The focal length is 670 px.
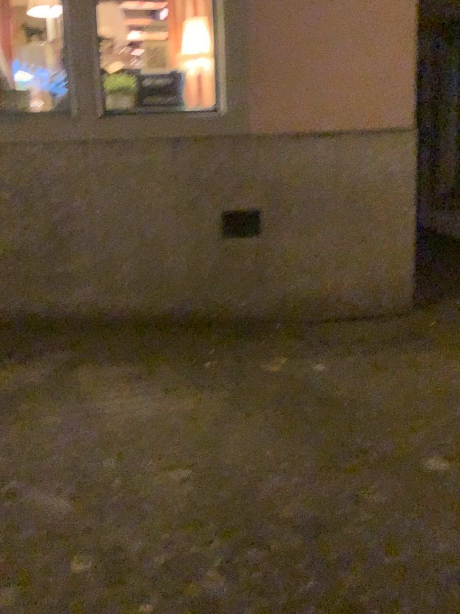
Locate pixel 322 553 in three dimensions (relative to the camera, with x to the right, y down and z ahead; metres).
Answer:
(0.32, 0.85, 2.33)

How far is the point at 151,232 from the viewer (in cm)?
487

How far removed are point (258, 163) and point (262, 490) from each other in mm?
2887

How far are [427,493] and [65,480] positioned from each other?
4.78ft

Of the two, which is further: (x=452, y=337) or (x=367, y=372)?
(x=452, y=337)

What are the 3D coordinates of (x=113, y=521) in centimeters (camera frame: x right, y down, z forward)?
(-43, 79, 247)

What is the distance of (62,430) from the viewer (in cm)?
321

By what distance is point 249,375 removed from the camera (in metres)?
4.05

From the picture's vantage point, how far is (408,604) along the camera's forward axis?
2094mm

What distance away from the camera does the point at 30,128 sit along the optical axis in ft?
15.1

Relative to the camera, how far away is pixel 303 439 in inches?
125

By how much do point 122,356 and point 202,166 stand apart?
1.53 metres

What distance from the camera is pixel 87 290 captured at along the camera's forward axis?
4838mm

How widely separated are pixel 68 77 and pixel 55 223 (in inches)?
39.9

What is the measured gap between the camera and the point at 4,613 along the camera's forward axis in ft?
6.43

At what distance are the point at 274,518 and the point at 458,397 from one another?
1621 mm

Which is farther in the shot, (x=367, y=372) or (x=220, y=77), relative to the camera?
(x=220, y=77)

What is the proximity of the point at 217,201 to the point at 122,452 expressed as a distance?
96.3 inches

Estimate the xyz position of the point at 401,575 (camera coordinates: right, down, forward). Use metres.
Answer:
(0.56, 0.88, 2.23)

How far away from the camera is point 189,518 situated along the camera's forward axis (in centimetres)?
252
